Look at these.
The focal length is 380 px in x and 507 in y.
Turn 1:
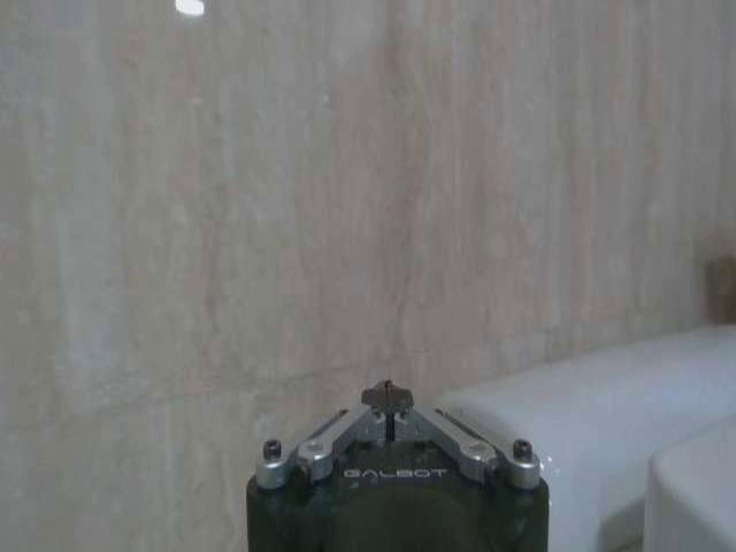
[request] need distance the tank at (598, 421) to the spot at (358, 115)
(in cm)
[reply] 27.0 centimetres
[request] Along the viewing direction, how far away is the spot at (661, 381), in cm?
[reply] 29.9 centimetres
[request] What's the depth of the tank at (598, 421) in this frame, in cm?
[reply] 25.8 centimetres
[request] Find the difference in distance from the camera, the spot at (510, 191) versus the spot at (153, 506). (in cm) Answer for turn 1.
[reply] 13.3 centimetres
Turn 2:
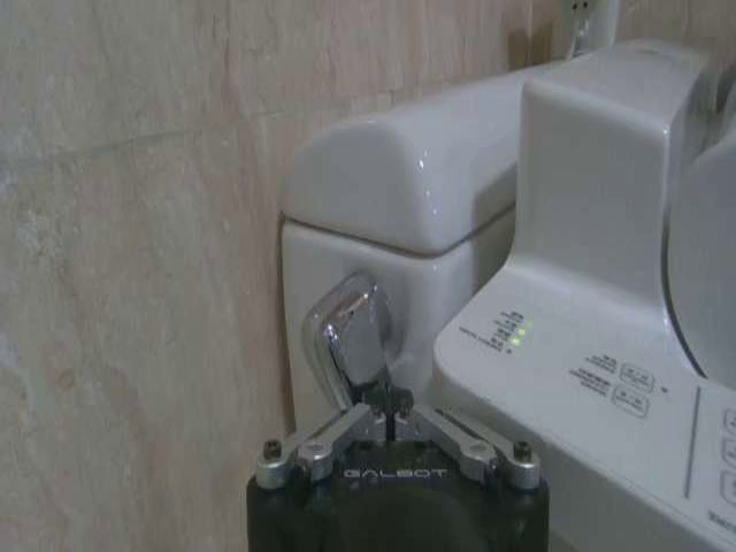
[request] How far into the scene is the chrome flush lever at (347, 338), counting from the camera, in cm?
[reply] 20.3 centimetres
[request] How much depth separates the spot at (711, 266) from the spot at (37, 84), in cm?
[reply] 4.6 centimetres
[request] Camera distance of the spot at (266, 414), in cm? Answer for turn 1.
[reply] 31.9 centimetres
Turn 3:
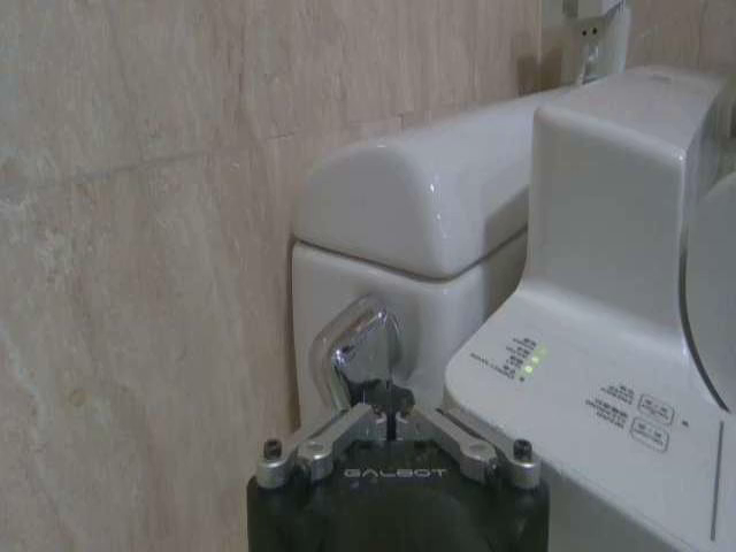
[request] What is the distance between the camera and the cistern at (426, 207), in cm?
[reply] 20.2 centimetres
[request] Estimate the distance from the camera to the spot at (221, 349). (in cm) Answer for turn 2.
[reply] 27.8 centimetres
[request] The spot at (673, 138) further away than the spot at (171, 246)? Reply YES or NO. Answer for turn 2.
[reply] NO
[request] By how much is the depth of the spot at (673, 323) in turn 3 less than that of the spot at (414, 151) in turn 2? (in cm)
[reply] 4.6 centimetres
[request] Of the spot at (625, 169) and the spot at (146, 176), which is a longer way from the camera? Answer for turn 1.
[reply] The spot at (625, 169)
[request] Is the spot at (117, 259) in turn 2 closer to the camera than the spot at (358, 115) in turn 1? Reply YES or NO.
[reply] YES
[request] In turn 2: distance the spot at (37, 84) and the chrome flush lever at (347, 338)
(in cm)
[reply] 19.1 centimetres
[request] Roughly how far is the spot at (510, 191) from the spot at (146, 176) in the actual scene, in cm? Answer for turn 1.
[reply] 35.8 centimetres
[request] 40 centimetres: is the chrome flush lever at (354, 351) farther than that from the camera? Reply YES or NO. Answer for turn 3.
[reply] NO
